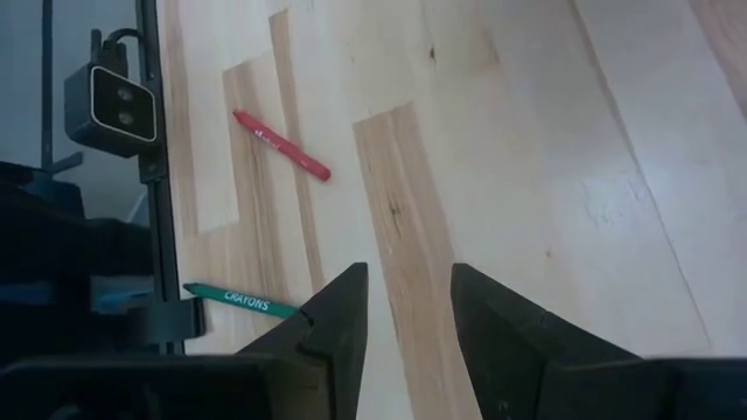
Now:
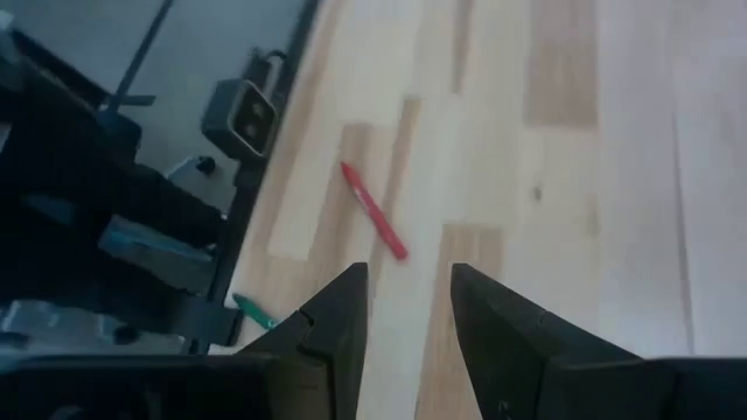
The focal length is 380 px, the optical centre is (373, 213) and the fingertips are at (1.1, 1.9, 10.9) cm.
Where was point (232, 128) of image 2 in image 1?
[99, 121]
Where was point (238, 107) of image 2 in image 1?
[93, 96]
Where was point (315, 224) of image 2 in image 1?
[233, 183]
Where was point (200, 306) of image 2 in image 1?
[160, 310]
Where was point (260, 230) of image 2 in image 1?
[185, 214]
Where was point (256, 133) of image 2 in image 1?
[133, 119]
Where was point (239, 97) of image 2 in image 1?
[92, 86]
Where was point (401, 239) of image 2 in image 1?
[318, 159]
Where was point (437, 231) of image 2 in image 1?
[349, 134]
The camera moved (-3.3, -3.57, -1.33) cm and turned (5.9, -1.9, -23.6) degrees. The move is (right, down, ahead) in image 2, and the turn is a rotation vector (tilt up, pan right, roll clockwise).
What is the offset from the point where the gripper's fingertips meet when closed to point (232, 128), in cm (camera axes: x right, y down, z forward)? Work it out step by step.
Same point in image 1: (99, 121)
Lens distortion: small
Without the rotation = (99, 121) rotated by (-5.9, 1.9, 23.6) degrees = (174, 69)
Disparity in y = 69 - 128 = -59 px
Pixels from centre = 69 - 213 = -144 px
Depth = (focal length * move down - pixels from centre * move ahead) / disparity = (380 * (-3.57) - (-144) * (-1.33)) / (-59) = (-1356.6 - 191.52) / (-59) = -1548.12 / (-59) = 26.2 cm
Right of the camera = (x - centre x) * depth / focal length = (232 - 373) * 26.2 / 380 = -9.7 cm
Down from the camera = (y - centre y) * depth / focal length = (128 - 213) * 26.2 / 380 = -5.9 cm
From the fingertips = (right, down, depth) - fingertips = (-9.7, -5.9, 26.2) - (1.1, 1.9, 10.9) = (-10.8, -7.8, 15.3) cm
Is that point where the fingertips would close? no
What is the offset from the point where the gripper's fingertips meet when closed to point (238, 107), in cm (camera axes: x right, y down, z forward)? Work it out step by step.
Same point in image 1: (93, 96)
Lens distortion: small
Without the rotation = (93, 96) rotated by (-5.9, 1.9, 23.6) degrees = (180, 46)
Disparity in y = 46 - 107 = -61 px
Pixels from centre = 46 - 213 = -167 px
Depth = (focal length * move down - pixels from centre * move ahead) / disparity = (380 * (-3.57) - (-167) * (-1.33)) / (-61) = (-1356.6 - 222.11) / (-61) = -1578.71 / (-61) = 25.9 cm
Right of the camera = (x - centre x) * depth / focal length = (238 - 373) * 25.9 / 380 = -9.2 cm
Down from the camera = (y - centre y) * depth / focal length = (107 - 213) * 25.9 / 380 = -7.2 cm
From the fingertips = (right, down, depth) - fingertips = (-9.2, -7.2, 25.9) - (1.1, 1.9, 10.9) = (-10.3, -9.1, 15.0) cm
Is that point where the fingertips would close? no
